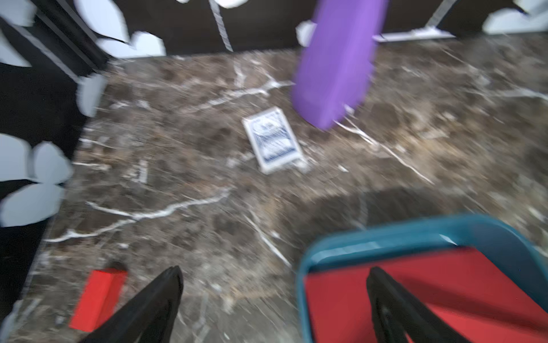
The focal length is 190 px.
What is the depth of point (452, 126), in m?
0.32
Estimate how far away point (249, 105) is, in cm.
36.1
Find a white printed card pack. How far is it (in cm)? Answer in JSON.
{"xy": [271, 139], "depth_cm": 31.0}
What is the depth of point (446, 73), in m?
0.36
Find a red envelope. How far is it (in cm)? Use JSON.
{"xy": [444, 281], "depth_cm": 21.0}
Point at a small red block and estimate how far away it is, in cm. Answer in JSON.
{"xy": [99, 297], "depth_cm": 23.4}
